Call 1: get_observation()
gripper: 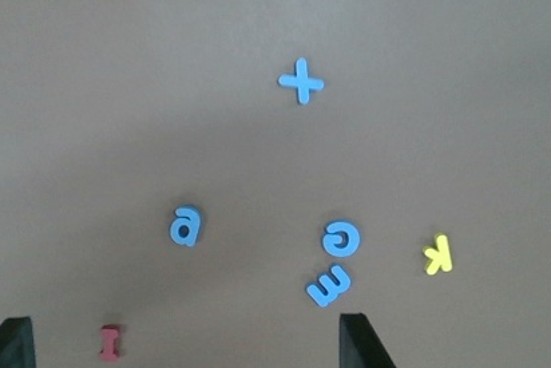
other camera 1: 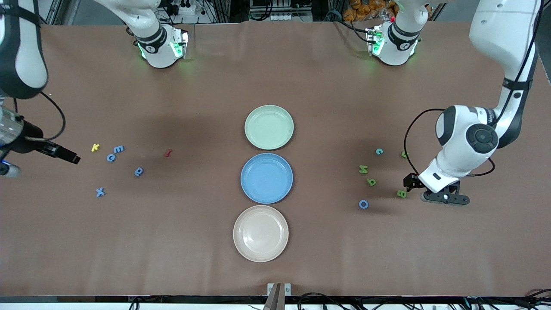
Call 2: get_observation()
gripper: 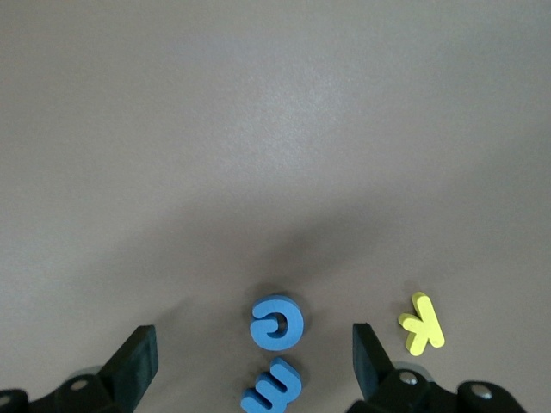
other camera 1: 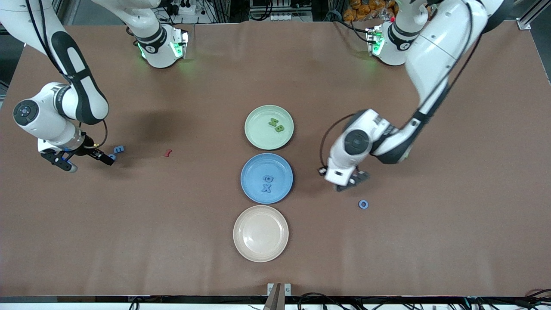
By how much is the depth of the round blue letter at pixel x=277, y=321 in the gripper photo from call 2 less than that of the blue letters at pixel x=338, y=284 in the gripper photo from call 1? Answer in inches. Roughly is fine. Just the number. 10
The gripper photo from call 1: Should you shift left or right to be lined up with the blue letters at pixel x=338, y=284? right
